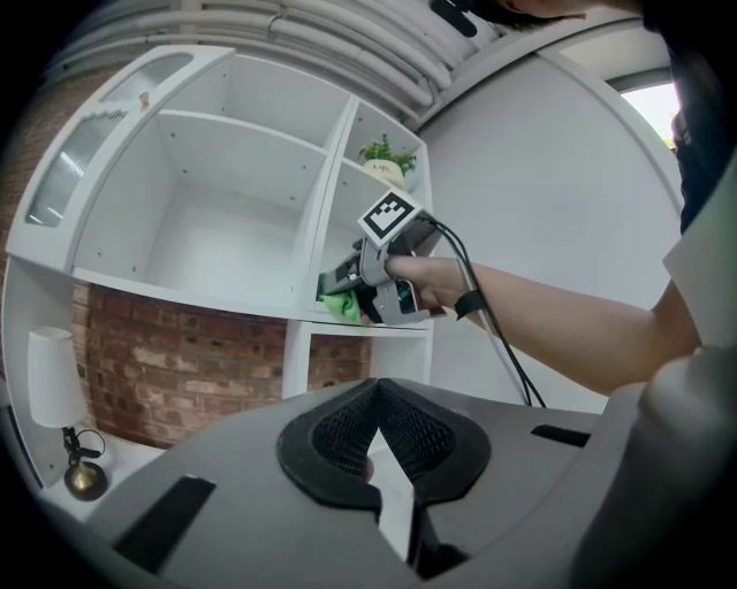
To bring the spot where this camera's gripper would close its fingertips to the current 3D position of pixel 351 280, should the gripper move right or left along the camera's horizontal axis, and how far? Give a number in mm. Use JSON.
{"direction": "left", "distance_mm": 35}

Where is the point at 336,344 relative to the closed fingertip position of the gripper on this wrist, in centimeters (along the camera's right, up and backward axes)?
(-12.6, -12.0, -45.0)

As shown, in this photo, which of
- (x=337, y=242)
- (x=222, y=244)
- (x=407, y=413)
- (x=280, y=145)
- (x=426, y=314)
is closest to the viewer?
(x=407, y=413)

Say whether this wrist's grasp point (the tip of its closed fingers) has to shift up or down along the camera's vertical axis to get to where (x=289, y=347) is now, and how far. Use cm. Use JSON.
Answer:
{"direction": "down", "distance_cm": 5.9}

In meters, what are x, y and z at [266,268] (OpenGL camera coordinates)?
(-0.284, 0.065, -0.424)

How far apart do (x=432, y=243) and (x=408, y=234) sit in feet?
0.156

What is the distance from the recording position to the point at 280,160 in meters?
0.291

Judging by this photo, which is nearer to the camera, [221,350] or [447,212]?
[221,350]

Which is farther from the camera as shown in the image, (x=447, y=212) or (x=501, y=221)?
(x=447, y=212)

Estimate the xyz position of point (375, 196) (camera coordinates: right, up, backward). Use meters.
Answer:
(0.009, 0.243, -0.403)

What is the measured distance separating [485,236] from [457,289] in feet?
2.002

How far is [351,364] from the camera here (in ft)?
1.914

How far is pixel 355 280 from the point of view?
0.225 meters

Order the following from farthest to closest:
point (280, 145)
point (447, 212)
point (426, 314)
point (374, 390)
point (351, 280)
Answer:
point (447, 212) > point (280, 145) > point (351, 280) > point (426, 314) > point (374, 390)

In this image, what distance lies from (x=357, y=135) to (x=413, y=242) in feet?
1.748

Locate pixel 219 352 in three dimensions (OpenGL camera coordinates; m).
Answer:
(-0.420, -0.165, -0.374)

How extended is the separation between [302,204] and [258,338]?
1.325 feet

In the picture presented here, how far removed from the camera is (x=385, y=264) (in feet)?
0.627

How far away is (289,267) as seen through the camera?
1.353 ft

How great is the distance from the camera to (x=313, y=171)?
0.329 m

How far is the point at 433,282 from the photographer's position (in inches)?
7.60

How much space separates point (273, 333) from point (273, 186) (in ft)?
1.318

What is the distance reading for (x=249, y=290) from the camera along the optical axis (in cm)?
39.6

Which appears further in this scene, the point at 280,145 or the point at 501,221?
the point at 501,221

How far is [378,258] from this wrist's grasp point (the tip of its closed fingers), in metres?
0.123

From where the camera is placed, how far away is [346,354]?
1.886ft

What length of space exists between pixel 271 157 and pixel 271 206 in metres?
0.179
